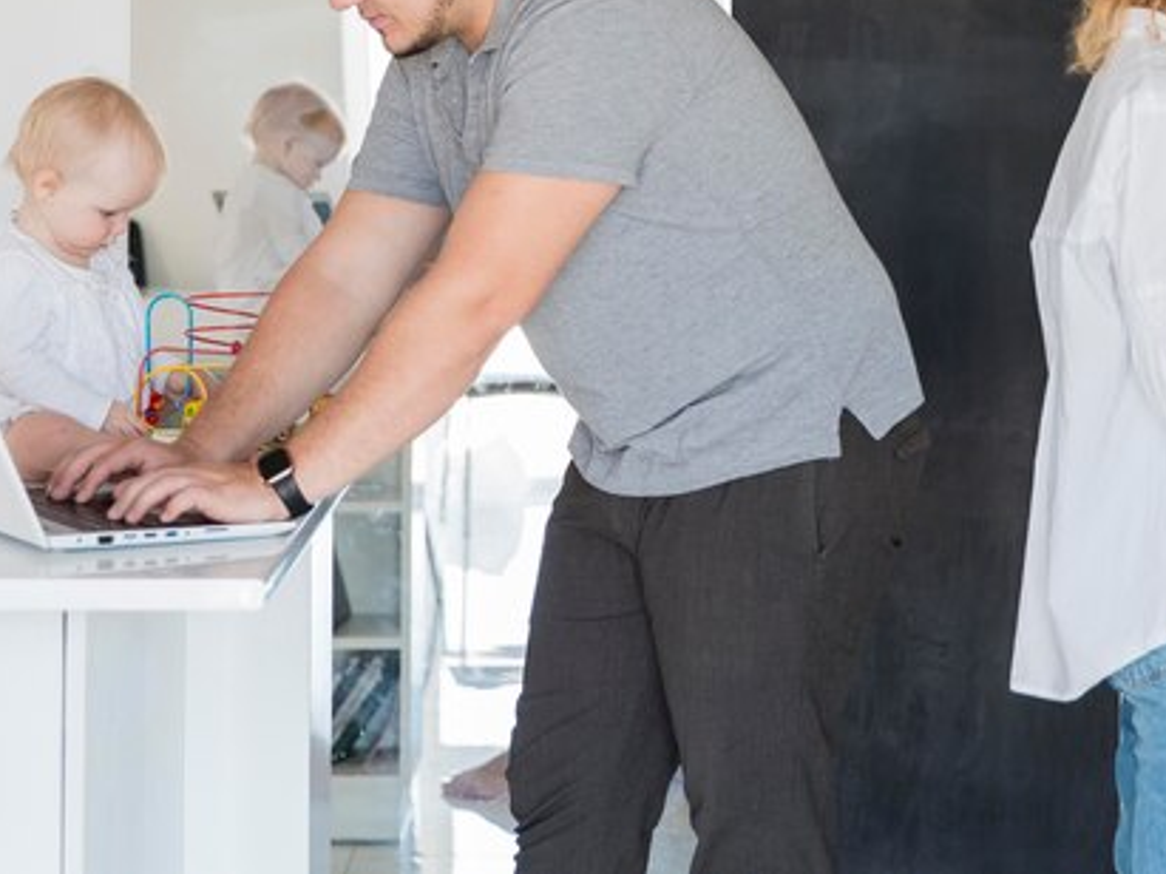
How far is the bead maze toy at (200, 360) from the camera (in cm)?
353.9
